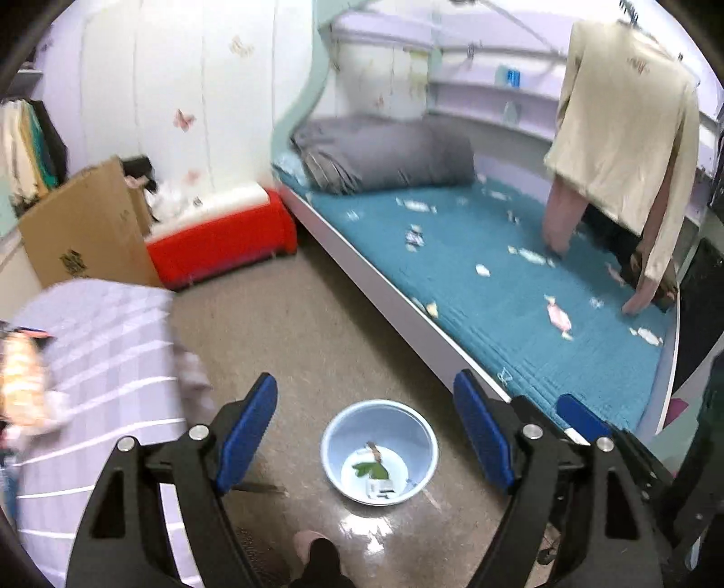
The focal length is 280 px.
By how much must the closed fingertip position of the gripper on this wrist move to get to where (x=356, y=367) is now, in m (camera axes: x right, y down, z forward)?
(-0.028, 0.204, 0.871)

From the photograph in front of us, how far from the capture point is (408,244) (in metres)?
0.833

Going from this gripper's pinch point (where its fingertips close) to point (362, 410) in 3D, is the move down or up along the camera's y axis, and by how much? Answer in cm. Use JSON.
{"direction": "down", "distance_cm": 21.8}

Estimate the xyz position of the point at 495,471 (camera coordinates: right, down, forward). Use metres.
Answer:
(0.039, 0.051, 0.065)

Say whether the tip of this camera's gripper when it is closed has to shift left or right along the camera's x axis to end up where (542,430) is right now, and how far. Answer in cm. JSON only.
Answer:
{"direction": "right", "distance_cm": 5.6}

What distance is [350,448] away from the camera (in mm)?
709

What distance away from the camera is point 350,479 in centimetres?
68.3

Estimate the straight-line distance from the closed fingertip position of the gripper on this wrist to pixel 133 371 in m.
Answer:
0.168

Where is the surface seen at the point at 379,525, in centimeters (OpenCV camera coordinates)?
(4.3, 61.4, 58.1)

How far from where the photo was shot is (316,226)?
1116 millimetres

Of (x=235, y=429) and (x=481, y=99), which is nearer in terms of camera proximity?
(x=235, y=429)

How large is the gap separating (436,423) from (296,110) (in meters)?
1.706

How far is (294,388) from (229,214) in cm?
89.6

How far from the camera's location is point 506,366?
1.588 ft

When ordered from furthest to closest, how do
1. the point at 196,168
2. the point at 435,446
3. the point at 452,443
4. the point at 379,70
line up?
the point at 379,70 → the point at 196,168 → the point at 452,443 → the point at 435,446

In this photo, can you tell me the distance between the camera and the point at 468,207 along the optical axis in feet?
3.652

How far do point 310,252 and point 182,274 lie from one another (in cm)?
74.3

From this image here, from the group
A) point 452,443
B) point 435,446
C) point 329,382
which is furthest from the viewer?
point 329,382

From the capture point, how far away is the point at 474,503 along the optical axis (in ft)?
2.004

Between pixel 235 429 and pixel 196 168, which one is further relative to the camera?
pixel 196 168

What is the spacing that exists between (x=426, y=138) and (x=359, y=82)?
2.368ft

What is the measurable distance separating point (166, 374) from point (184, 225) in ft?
4.261

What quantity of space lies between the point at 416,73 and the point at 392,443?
217.7 cm

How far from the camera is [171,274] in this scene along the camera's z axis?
1.167 m

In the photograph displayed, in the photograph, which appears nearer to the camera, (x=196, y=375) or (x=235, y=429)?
(x=235, y=429)

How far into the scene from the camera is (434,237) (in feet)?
2.871

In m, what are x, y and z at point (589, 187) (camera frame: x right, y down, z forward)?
(0.611, -0.308, 0.519)
